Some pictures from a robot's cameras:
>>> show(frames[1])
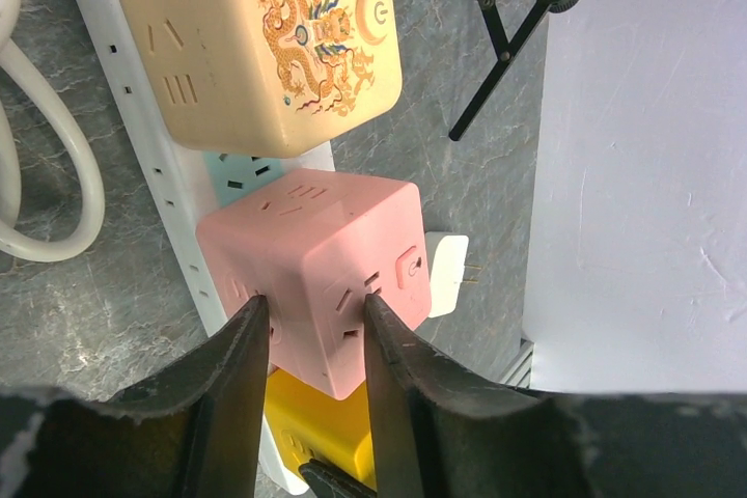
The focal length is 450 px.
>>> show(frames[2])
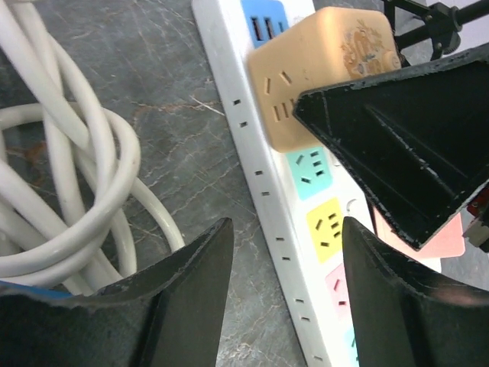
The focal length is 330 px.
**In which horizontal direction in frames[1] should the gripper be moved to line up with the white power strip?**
left

